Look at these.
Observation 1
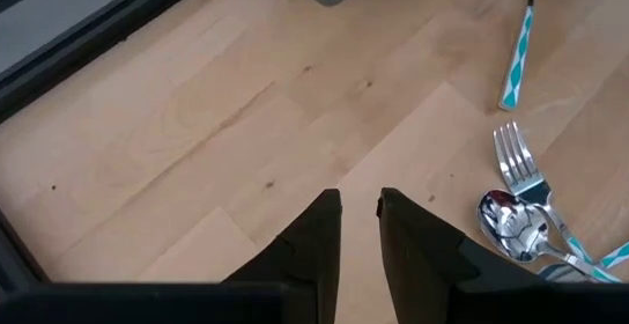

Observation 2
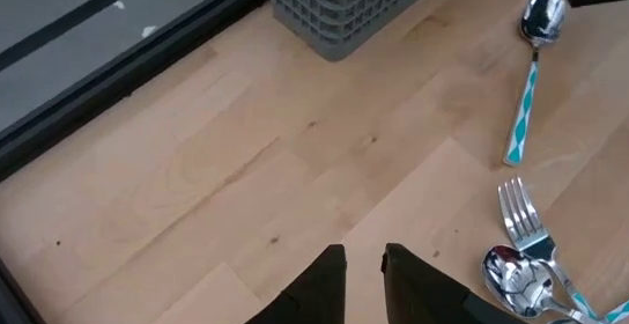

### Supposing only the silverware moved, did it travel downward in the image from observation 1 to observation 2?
yes

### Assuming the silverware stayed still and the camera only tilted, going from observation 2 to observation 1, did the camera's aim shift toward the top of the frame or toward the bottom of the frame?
toward the bottom of the frame

